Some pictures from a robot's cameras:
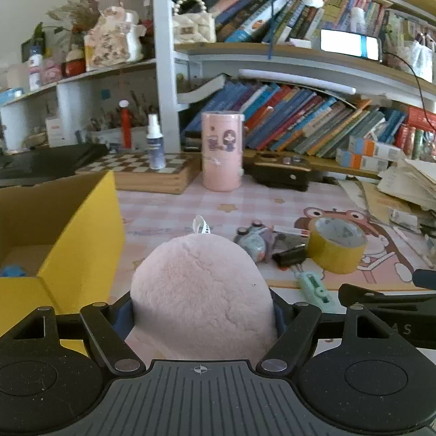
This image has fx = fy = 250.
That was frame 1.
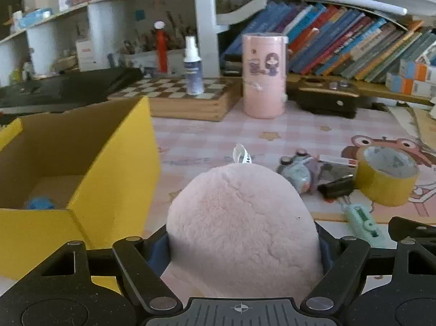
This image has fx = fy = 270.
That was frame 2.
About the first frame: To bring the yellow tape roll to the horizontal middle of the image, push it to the left.
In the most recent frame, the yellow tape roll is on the right.
